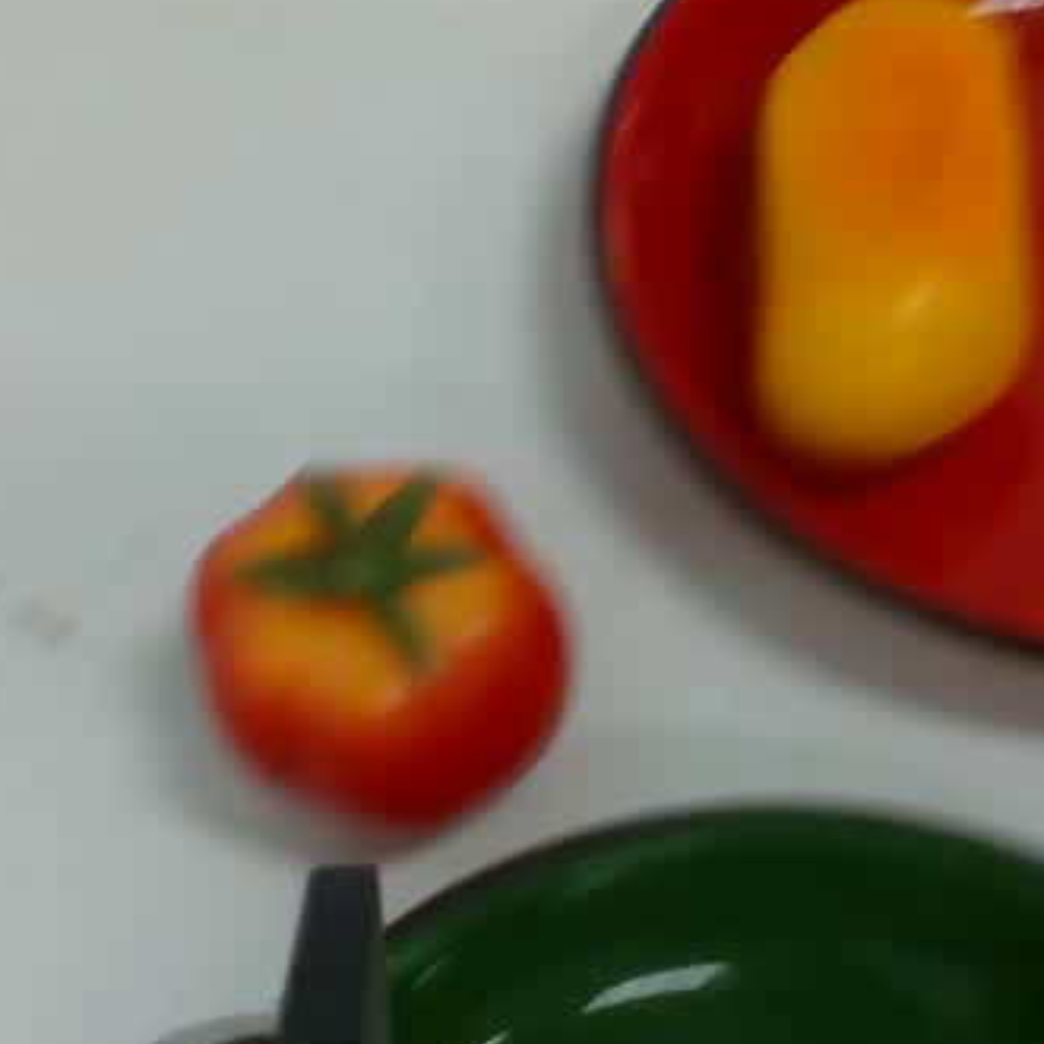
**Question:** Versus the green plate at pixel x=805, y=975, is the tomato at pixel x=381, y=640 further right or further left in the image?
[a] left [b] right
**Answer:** [a]

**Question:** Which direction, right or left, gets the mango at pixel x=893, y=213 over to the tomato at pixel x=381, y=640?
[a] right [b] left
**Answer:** [b]

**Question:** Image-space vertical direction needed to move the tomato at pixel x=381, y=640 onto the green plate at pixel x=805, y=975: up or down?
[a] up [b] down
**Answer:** [b]

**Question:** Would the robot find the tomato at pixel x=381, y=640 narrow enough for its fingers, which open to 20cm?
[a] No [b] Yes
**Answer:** [b]

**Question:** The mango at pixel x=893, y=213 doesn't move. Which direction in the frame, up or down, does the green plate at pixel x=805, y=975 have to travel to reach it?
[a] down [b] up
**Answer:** [b]

